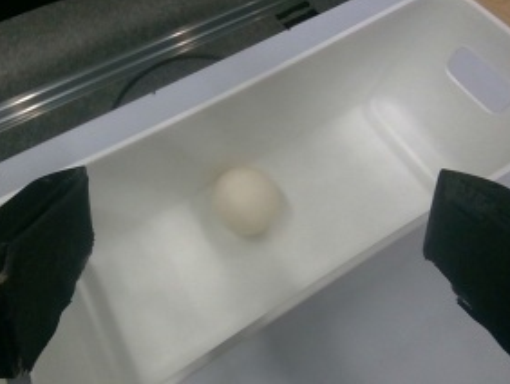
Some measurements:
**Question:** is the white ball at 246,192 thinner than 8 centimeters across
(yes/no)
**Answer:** Yes.

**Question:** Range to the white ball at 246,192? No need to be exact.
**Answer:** 0.25 meters.

